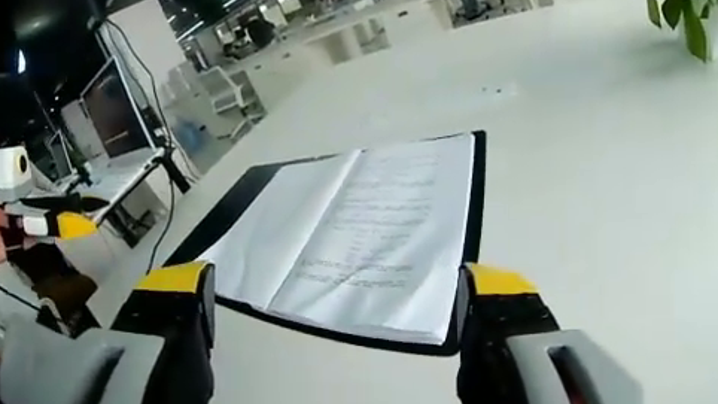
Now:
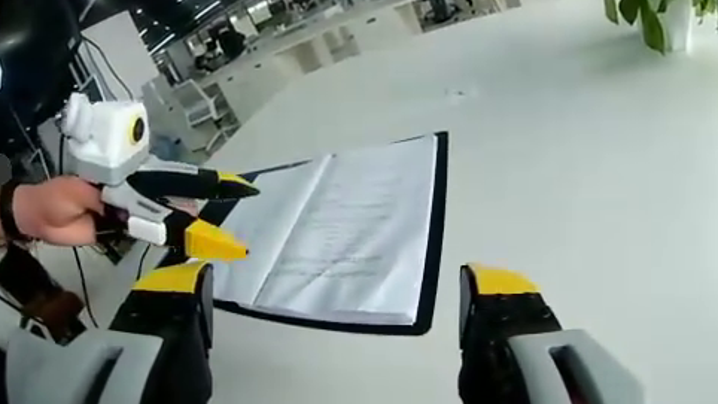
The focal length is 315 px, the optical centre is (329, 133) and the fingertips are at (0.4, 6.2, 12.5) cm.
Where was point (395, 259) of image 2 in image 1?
[427, 269]
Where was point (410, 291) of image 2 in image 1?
[441, 307]
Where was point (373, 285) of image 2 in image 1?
[401, 298]
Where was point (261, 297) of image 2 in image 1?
[277, 301]
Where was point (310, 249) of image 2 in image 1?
[334, 252]
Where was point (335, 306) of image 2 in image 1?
[359, 318]
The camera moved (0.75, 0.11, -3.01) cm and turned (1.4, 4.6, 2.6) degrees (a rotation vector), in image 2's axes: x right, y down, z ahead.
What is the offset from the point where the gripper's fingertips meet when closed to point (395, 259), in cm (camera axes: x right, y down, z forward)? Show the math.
Same point in image 1: (427, 269)
Lens distortion: too large to triangulate
Depth ≈ 29.1 cm
Right of the camera ≈ 6.6 cm
Down from the camera ≈ 12.5 cm
From the fingertips = (right, down, depth) − fingertips = (6.6, 12.5, 29.1) − (0.4, 6.2, 12.5) = (6.2, 6.3, 16.6) cm
Between the fingers? no
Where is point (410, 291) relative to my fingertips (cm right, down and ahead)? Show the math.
Same point in image 1: (441, 307)
Lens distortion: too large to triangulate
Depth ≈ 25.2 cm
Right of the camera ≈ 7.3 cm
Down from the camera ≈ 14.2 cm
From the fingertips = (right, down, depth) − fingertips = (7.3, 14.2, 25.2) − (0.4, 6.2, 12.5) = (6.9, 8.0, 12.7) cm
Between the fingers? no
